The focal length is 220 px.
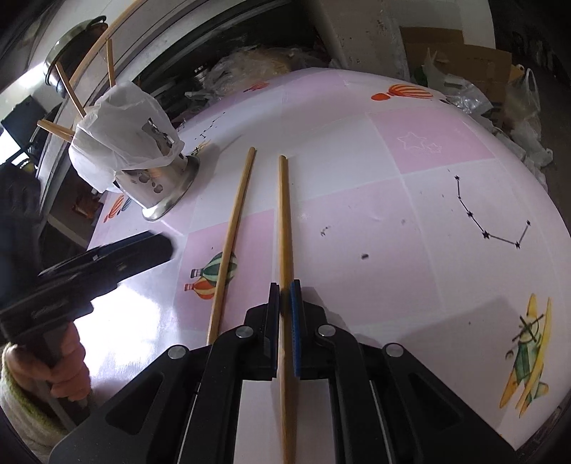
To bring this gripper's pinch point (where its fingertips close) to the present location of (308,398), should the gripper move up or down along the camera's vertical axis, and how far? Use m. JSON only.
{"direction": "down", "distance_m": 0.051}

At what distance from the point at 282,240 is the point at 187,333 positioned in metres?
0.105

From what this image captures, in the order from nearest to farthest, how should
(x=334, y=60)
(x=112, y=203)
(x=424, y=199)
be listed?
(x=424, y=199), (x=334, y=60), (x=112, y=203)

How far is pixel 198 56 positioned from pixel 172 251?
80.0 cm

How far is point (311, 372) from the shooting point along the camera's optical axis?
6.6 cm

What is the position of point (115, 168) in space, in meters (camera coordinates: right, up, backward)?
(-0.186, 0.074, -0.182)

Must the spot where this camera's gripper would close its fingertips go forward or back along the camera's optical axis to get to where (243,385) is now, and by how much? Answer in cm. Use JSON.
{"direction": "back", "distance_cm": 1.8}

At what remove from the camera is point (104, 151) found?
163 millimetres

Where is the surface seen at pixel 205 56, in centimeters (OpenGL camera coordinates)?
(-28.9, 66.7, -57.5)

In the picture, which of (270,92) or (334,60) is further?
(334,60)

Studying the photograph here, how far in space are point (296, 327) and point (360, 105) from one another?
23.3 centimetres

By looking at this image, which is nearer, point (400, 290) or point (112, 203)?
point (400, 290)

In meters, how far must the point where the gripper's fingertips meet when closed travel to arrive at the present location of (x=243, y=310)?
0.032

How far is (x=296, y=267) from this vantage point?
14.0 cm

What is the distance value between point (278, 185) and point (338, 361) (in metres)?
0.152

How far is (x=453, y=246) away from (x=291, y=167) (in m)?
0.147

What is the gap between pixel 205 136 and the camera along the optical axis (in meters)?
0.335

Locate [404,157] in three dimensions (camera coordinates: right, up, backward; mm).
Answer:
(96, 62, -146)

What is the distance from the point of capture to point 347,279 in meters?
0.122

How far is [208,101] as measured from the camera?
54.8 centimetres

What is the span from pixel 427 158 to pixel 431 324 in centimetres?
12.2

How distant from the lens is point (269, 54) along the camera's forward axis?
1.298 feet

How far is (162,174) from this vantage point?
23.5cm

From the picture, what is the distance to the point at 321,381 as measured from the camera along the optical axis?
0.097 meters

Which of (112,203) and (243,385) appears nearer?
(243,385)

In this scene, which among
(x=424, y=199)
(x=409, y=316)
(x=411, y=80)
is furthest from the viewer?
(x=411, y=80)

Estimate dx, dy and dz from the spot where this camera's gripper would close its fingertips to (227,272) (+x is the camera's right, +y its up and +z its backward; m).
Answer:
(-0.043, 0.009, -0.032)
